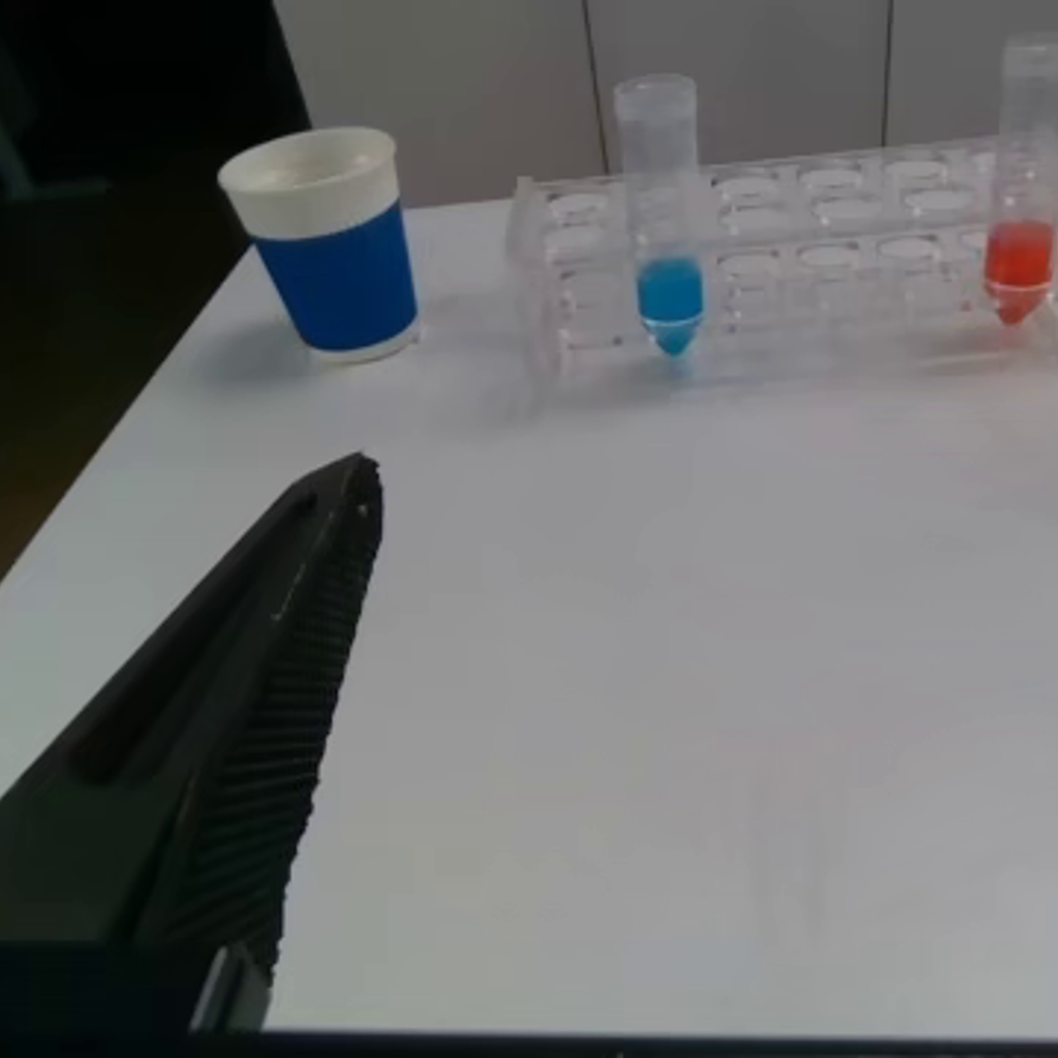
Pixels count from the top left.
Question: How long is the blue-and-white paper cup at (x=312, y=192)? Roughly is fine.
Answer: approx. 106 mm

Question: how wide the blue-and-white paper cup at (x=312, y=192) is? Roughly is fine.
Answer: approx. 63 mm

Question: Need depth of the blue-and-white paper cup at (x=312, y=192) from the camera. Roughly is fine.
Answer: approx. 400 mm

